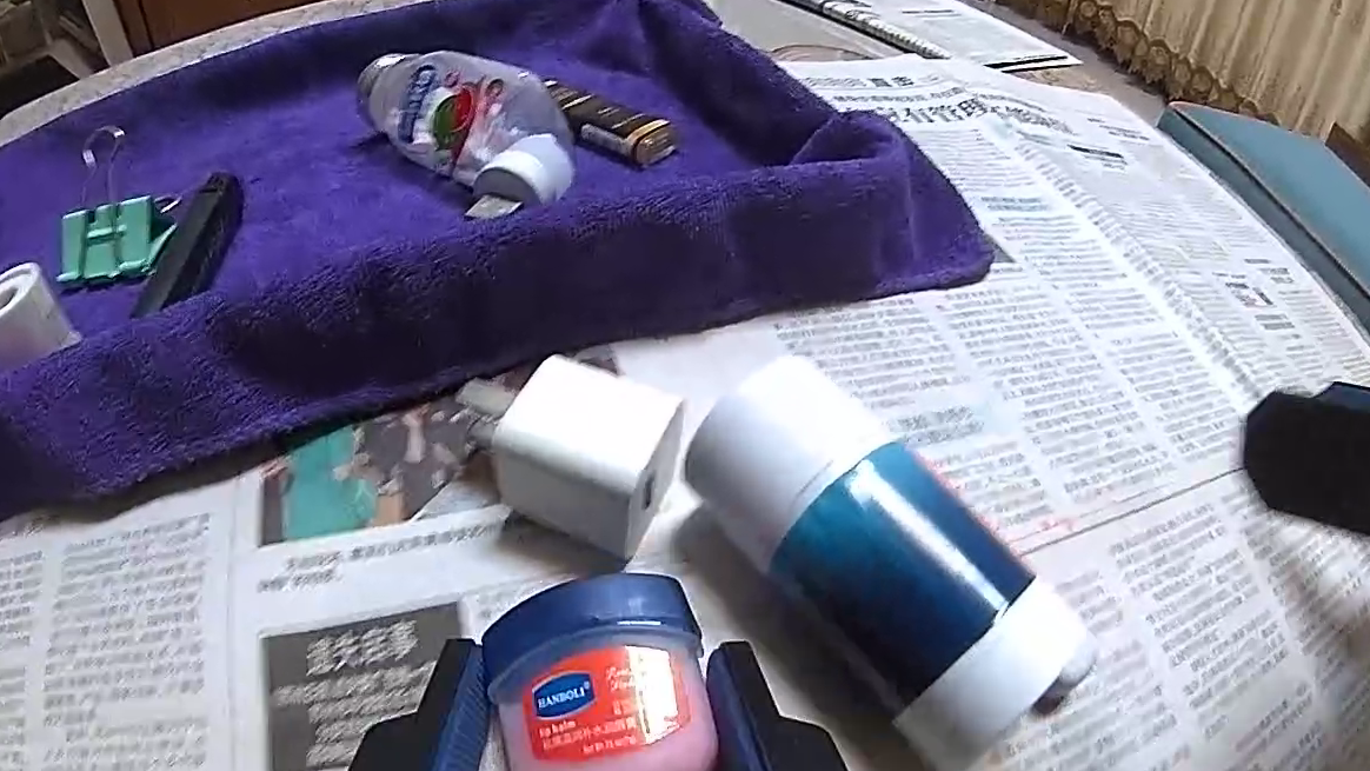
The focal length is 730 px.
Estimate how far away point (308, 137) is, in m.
0.252
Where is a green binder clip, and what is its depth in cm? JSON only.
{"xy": [113, 241], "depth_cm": 19.5}
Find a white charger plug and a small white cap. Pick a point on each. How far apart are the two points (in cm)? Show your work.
White charger plug: at (584, 449), depth ≈ 12.7 cm
Small white cap: at (773, 443), depth ≈ 11.7 cm
Difference across the image ≈ 3.2 cm
Depth difference = 12.7 - 11.7 = 1.0 cm
Distance = sqrt(difference across the image^2 + depth difference^2) = sqrt(3.2^2 + 1.0^2) = 3.4 cm
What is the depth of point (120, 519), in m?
0.146
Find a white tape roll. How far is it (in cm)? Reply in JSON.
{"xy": [15, 320], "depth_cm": 15.3}
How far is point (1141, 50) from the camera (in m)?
1.535
